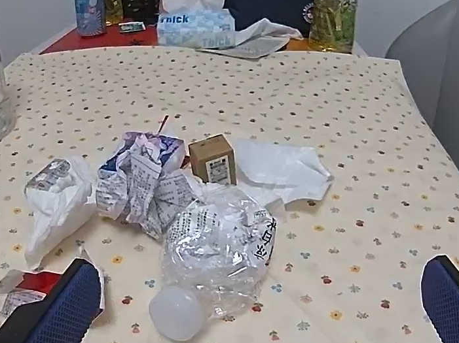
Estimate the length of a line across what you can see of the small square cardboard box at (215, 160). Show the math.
Actual span ≈ 3.7 cm
Endpoints: (189, 162), (234, 159)
Apparent span = √((234 - 189)² + (162 - 159)²) = 45 px
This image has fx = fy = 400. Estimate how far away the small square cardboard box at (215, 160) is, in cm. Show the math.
Depth = focal length × actual span / apparent span = 400 × 3.7 / 45 = 32.9 cm
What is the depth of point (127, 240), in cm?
29.7
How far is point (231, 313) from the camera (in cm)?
24.7
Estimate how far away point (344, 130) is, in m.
0.468
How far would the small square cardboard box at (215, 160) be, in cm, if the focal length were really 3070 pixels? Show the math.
Depth = focal length × actual span / apparent span = 3070 × 3.7 / 45 = 252.4 cm
